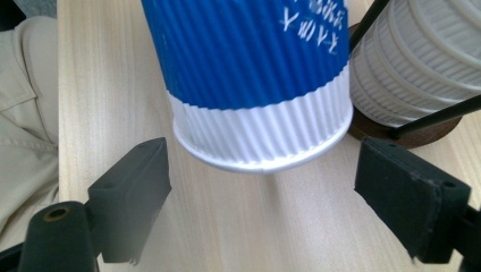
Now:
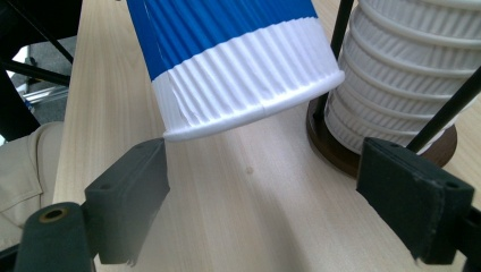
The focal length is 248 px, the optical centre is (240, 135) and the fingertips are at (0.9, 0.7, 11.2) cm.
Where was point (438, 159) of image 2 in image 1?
[437, 131]
